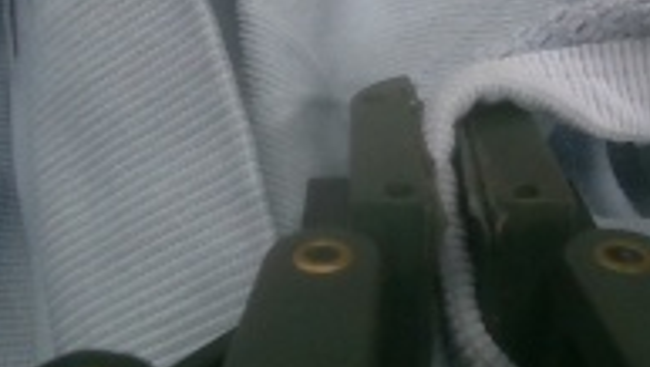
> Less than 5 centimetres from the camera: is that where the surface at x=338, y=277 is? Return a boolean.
False
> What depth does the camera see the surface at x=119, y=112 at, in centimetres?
11 centimetres.
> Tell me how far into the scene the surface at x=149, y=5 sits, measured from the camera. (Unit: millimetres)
104 millimetres.
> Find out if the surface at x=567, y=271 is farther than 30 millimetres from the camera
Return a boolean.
True
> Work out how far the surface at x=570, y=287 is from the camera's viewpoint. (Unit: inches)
3 inches.
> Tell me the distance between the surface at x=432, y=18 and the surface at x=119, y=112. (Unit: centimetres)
8 centimetres.
